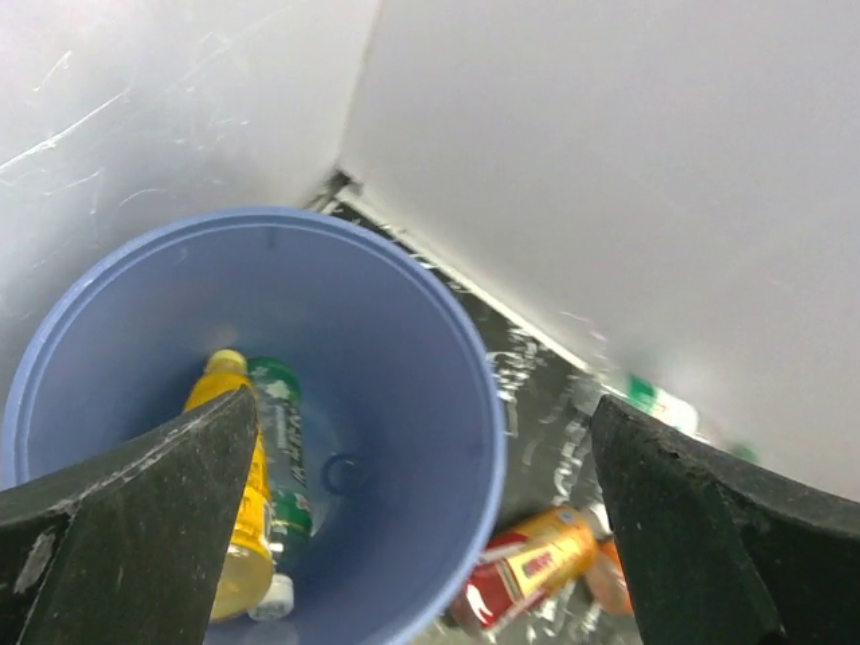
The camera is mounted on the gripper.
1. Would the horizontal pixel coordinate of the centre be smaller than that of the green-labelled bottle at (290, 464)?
No.
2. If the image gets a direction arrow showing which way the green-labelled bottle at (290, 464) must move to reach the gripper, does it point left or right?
Right.
